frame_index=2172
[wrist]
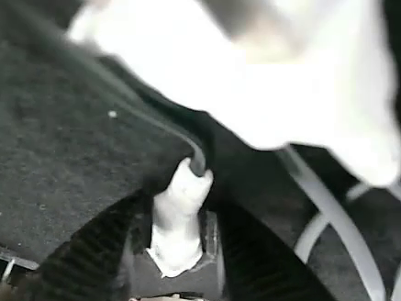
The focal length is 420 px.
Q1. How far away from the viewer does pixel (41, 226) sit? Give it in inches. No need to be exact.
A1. About 7 inches

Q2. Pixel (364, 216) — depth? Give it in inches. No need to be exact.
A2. About 4 inches

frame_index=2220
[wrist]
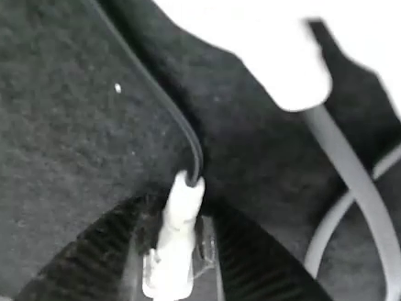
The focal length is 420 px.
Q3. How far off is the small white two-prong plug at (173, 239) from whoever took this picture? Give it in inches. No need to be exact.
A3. About 5 inches

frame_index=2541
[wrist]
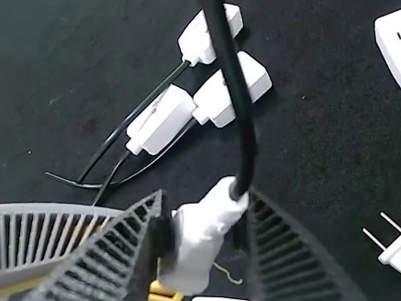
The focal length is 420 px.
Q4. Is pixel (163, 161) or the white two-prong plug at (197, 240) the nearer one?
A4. The white two-prong plug at (197, 240)

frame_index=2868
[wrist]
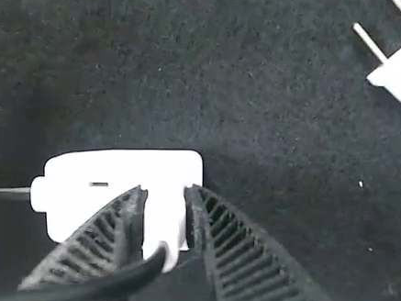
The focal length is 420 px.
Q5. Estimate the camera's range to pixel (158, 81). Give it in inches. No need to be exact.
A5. About 5 inches

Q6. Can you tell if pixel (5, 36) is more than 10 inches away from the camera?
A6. Nope

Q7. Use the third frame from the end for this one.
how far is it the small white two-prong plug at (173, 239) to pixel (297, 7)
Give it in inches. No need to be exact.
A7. About 3 inches

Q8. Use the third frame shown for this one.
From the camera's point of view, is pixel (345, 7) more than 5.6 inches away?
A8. Yep

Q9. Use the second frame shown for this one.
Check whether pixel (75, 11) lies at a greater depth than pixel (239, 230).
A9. Nope

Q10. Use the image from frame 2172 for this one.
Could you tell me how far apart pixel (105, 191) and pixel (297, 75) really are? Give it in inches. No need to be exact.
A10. About 3 inches

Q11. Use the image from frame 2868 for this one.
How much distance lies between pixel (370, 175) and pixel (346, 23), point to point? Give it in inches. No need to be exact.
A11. About 2 inches

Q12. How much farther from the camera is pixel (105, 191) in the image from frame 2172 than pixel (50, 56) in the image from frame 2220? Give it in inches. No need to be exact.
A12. 2 inches

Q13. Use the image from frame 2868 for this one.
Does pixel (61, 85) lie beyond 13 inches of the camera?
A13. Nope

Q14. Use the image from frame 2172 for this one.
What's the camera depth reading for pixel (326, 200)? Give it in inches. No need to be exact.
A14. About 4 inches

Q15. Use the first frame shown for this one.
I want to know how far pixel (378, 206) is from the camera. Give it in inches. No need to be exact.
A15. About 4 inches

